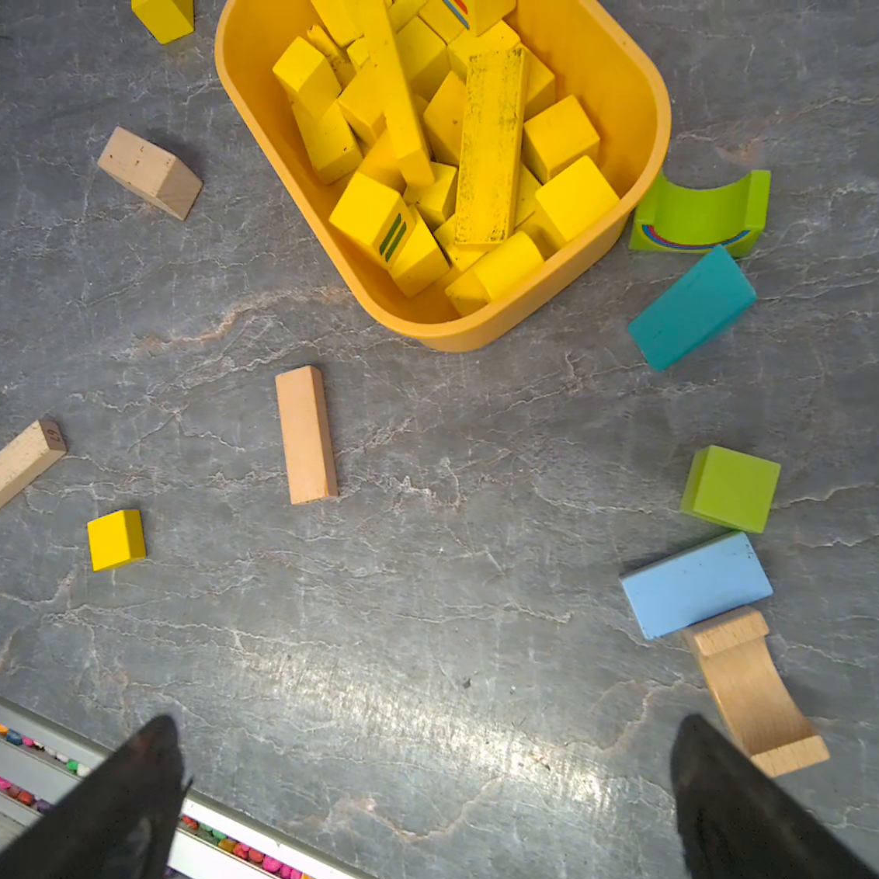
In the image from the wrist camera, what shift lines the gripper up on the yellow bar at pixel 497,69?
Right: 3.8 cm and up: 13.4 cm

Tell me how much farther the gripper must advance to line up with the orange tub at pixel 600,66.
Around 24.5 cm

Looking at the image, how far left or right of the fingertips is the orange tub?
Right: 8.5 cm

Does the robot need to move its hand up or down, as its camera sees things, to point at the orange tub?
Up

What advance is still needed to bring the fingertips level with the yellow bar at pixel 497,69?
Around 27.2 cm

